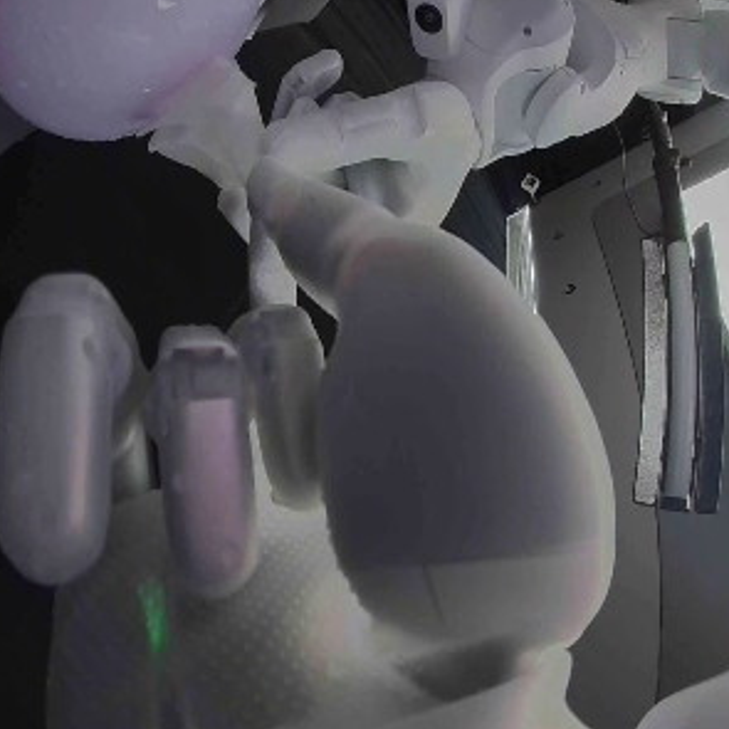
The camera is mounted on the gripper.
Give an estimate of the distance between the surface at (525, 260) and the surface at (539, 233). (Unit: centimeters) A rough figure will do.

around 30 cm

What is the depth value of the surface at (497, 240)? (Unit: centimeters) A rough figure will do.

around 253 cm

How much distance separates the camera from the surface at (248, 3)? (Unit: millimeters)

around 108 mm

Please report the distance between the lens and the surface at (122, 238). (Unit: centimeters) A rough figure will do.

around 52 cm

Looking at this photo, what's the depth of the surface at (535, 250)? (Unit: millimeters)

around 2447 mm

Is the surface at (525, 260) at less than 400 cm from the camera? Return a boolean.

true

